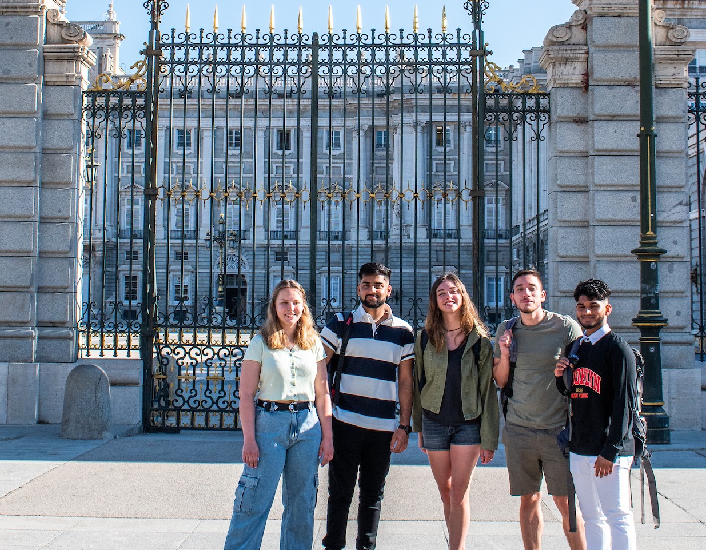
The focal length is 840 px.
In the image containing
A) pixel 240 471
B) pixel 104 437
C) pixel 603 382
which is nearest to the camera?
pixel 603 382

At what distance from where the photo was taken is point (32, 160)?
34.0 ft

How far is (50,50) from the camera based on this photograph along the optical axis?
10466mm

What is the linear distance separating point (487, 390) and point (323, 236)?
29316 millimetres

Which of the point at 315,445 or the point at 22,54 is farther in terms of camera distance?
the point at 22,54

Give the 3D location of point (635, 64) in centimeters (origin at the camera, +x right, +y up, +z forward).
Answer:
(352, 262, 1057)

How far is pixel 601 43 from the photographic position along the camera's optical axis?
10.6 meters

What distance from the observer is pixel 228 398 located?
11313 mm

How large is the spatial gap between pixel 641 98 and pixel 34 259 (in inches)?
294

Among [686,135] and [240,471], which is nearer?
[240,471]

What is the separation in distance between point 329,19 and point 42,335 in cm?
541

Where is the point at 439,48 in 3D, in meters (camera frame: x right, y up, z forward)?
(1.10, 2.87, 10.69)

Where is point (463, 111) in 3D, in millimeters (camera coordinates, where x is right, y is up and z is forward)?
(3415, 5078, 26167)

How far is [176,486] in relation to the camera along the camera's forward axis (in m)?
7.31

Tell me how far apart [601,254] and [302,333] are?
21.2 ft

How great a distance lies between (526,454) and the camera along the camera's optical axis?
4915 mm

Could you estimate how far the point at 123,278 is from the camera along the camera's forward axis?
35668 mm

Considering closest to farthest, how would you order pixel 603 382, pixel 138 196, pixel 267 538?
pixel 603 382
pixel 267 538
pixel 138 196

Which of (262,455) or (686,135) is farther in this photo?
(686,135)

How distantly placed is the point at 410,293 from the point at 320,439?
2169cm

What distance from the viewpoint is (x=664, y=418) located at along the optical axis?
30.5 ft

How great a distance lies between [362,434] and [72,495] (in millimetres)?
3133

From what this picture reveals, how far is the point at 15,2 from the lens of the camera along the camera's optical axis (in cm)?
1048
